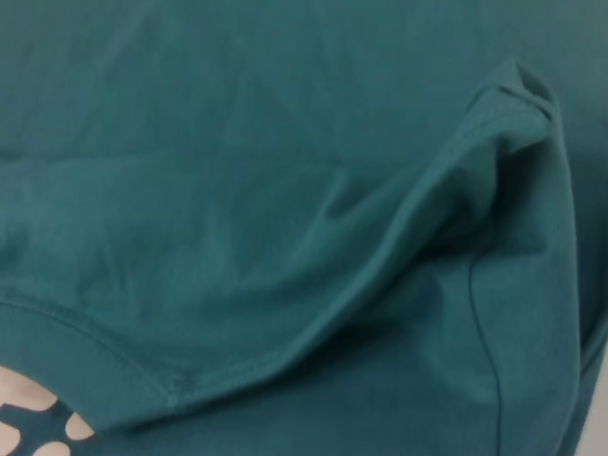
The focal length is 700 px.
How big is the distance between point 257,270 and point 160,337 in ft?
0.143

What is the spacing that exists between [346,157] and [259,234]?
5.0cm

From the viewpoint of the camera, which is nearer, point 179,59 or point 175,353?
point 175,353

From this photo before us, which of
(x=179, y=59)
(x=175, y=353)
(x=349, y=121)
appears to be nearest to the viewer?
(x=175, y=353)

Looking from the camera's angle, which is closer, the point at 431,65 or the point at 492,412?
the point at 492,412

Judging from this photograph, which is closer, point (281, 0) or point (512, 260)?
point (512, 260)

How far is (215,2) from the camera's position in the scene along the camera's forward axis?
1.194ft

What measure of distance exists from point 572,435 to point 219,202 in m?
0.155

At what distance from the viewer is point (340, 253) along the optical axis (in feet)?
0.863

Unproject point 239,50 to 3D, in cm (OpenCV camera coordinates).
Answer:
(-3.1, -8.7, 34.2)

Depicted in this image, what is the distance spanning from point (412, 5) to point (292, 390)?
0.190m

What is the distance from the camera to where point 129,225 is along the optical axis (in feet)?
0.961

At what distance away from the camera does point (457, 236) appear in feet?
0.825

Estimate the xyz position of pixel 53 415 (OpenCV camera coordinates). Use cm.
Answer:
(-9.0, 6.7, 25.4)

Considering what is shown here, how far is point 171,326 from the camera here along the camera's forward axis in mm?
266

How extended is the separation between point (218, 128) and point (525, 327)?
0.160 meters

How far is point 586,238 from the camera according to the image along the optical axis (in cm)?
25.0

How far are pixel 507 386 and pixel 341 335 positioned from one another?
5.7cm

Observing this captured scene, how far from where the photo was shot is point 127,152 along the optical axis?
0.321 metres

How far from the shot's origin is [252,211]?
28.4 centimetres

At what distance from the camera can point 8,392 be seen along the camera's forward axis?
26.2 centimetres

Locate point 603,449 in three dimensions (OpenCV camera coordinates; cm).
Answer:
(8.9, 6.6, 21.5)

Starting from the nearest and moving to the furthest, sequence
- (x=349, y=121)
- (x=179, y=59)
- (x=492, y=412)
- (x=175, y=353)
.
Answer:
1. (x=492, y=412)
2. (x=175, y=353)
3. (x=349, y=121)
4. (x=179, y=59)
